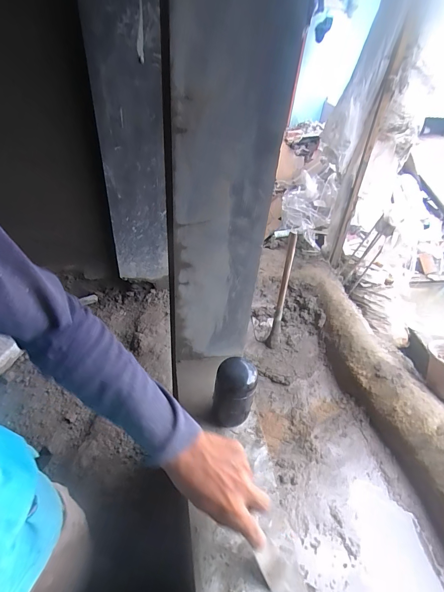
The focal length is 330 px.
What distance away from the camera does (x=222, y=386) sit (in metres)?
0.530

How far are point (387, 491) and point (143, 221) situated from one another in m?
1.604

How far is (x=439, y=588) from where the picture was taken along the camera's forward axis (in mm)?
1169

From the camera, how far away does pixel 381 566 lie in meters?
1.185

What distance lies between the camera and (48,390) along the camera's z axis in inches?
59.78

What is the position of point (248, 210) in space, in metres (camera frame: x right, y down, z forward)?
(0.038, -0.121, 0.468)

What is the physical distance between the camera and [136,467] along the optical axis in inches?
50.85

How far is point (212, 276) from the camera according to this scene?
1.829 ft

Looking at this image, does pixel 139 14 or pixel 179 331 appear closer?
pixel 179 331

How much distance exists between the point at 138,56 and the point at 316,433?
165.5 cm

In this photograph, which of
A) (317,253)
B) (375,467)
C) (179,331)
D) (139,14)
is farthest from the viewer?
(317,253)

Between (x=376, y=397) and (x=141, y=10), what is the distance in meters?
1.762

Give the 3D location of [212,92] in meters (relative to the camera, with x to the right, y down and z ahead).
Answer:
(-0.010, -0.229, 0.374)

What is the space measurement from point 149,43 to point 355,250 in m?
1.747

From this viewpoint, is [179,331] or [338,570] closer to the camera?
[179,331]

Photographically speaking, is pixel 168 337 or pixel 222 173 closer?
pixel 222 173

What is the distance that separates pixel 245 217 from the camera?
47.6 cm

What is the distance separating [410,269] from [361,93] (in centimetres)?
145.0

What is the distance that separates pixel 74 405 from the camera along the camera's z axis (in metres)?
1.488

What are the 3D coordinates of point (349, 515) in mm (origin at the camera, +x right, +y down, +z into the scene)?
(499, 856, 1298)

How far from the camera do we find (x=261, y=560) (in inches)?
16.94

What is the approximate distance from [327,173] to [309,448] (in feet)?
6.155

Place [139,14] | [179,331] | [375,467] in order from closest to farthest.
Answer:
[179,331]
[139,14]
[375,467]
